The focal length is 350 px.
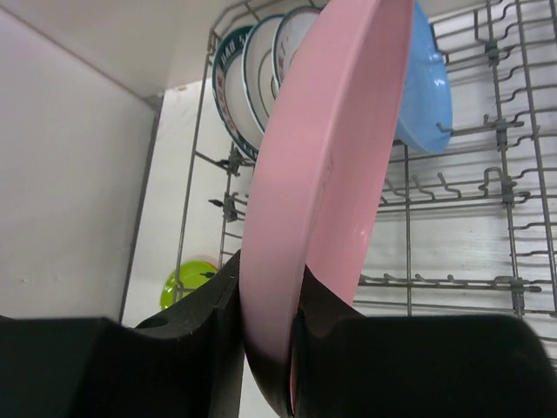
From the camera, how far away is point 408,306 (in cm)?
43.4

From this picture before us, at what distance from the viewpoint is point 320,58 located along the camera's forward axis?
3.44 inches

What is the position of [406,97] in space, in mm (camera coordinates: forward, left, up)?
(380, -141, 126)

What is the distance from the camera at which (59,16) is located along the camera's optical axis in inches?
23.95

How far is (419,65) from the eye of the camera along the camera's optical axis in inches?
16.48

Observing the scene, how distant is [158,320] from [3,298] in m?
0.711

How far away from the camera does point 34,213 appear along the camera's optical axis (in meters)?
0.645

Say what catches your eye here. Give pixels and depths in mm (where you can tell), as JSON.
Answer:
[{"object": "dish rack", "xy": [452, 218], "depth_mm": 432}, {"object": "pink plate", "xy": [332, 158]}, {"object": "light blue plate", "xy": [426, 87], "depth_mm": 423}]

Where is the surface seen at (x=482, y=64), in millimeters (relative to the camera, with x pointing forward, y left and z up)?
(450, -268, 195)

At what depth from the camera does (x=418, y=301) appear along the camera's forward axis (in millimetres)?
433

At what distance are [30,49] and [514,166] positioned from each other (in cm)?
83.0

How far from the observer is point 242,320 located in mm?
96

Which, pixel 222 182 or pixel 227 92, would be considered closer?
pixel 227 92

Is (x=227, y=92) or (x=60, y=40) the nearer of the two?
(x=227, y=92)

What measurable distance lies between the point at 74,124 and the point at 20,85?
11.0 centimetres

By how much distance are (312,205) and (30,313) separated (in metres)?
0.752

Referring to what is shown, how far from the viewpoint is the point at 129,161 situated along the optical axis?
83.2 centimetres

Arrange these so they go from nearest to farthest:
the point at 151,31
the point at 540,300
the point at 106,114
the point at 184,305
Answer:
the point at 184,305 < the point at 540,300 < the point at 151,31 < the point at 106,114
